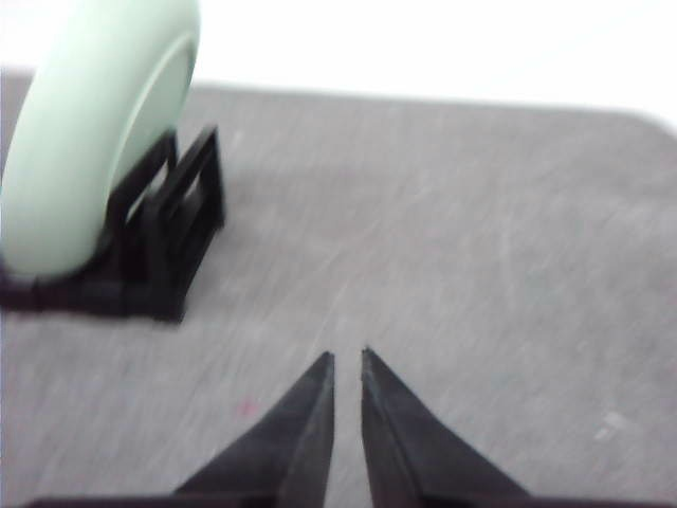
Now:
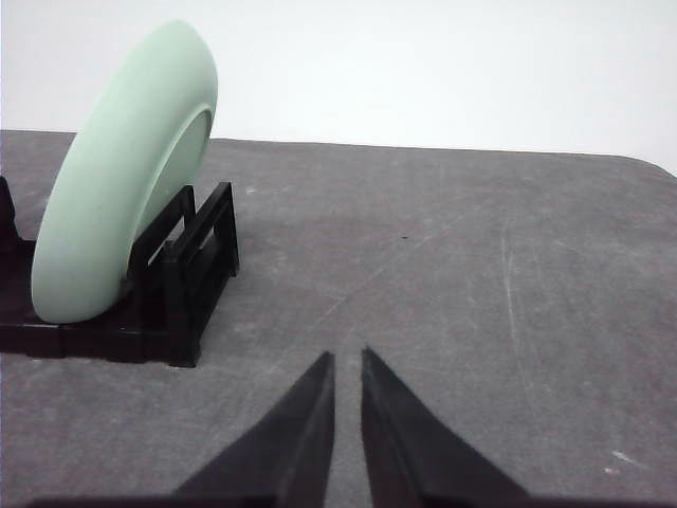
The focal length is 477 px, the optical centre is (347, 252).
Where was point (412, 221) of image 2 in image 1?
[407, 174]
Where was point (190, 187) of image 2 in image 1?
[173, 130]
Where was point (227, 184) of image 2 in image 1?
[213, 130]
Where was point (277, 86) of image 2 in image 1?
[267, 23]
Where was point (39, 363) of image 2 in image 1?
[15, 317]
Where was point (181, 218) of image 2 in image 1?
[164, 163]
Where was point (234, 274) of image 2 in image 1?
[222, 225]
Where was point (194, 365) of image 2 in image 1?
[179, 322]
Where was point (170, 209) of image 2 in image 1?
[151, 153]
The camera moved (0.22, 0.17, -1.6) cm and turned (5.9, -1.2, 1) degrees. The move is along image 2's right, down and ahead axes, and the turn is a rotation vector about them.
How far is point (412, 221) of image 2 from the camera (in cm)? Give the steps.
In image 1: (407, 174)
Lens distortion: small
Without the rotation = (407, 174) rotated by (-5.9, 1.2, -1) degrees = (415, 223)
Parallax in x = 415 - 412 = 3 px, too small to triangulate
Estimated depth ≈ 49.4 cm
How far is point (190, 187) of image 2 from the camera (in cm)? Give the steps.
In image 1: (173, 130)
Lens distortion: small
Without the rotation = (173, 130) rotated by (-5.9, 1.2, -1) degrees = (186, 185)
Parallax in x = 186 - 190 = -4 px, too small to triangulate
Estimated depth ≈ 32.1 cm
